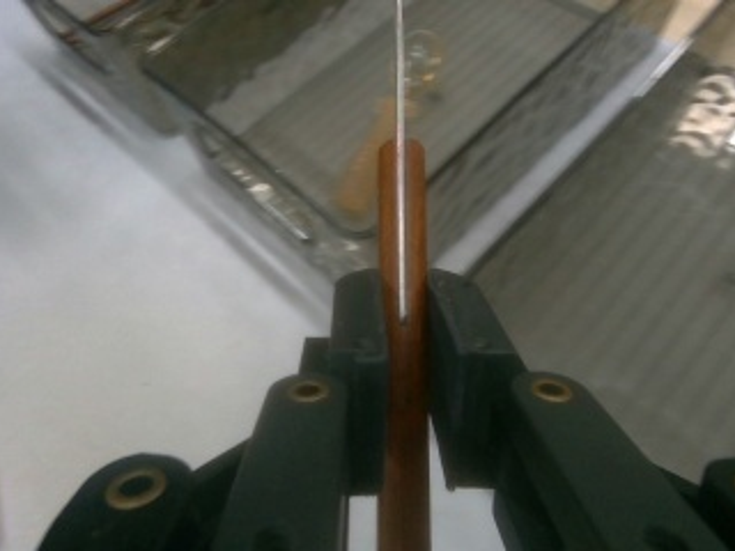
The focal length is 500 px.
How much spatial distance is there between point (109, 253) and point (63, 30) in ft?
0.50

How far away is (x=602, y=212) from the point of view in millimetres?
260

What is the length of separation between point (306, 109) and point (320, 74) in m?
0.03

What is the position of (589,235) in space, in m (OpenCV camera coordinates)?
(0.113, -0.020, 0.255)

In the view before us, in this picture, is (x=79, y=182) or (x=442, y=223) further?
(x=79, y=182)

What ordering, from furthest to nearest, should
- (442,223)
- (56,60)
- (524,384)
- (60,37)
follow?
(56,60), (60,37), (442,223), (524,384)

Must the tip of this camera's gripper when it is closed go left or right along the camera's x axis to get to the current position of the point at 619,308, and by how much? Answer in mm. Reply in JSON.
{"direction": "right", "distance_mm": 112}

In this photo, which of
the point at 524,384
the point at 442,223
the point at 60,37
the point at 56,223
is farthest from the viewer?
the point at 60,37

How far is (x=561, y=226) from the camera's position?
0.849 ft

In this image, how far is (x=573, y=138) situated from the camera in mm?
284

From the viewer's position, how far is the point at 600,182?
26.9 centimetres

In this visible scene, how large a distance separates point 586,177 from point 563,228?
0.118 ft

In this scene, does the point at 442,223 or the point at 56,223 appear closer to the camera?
the point at 442,223

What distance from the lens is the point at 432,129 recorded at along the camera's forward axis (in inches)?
11.65

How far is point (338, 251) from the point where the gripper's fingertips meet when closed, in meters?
0.10

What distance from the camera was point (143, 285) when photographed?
0.27 meters

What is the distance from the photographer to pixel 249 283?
0.26 m

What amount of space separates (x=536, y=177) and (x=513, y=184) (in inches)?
0.60

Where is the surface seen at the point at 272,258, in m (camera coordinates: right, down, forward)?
(-0.051, -0.009, 0.268)

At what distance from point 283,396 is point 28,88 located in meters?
0.40

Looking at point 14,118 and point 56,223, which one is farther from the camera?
point 14,118

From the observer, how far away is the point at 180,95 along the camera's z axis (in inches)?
8.71

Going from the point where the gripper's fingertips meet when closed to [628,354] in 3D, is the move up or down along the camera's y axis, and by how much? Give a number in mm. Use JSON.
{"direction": "down", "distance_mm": 29}

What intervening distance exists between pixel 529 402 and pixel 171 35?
25.0 centimetres

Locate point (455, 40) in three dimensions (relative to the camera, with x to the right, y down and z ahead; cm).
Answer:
(5.8, -15.5, 32.9)

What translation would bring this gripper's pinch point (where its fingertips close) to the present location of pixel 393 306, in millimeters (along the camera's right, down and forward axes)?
(-2, -1, -24)

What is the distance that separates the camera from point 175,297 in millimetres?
262
